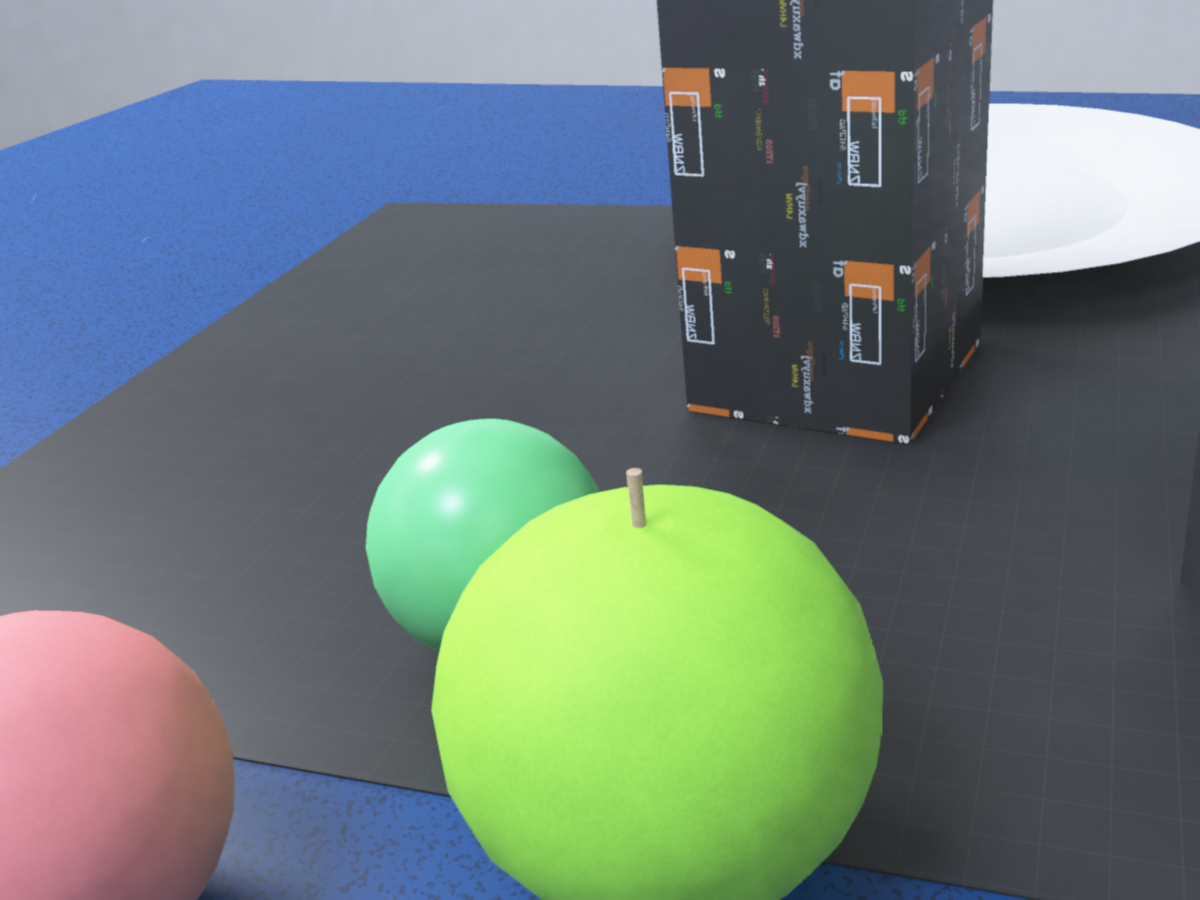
the spot at column 792, row 231 camera range: 37.9 cm.
direct distance the spot at column 79, row 600–the spot at column 294, row 340: 17.6 cm.
greater camera distance (the spot at column 79, row 600, the spot at column 67, row 689): The spot at column 79, row 600.
the spot at column 1070, row 789 compared to the spot at column 294, row 340, nearer: The spot at column 1070, row 789.
the spot at column 877, row 138 distance from the spot at column 792, row 231: 3.7 cm.
d(the spot at column 1070, row 789, the spot at column 67, row 689): 18.8 cm.
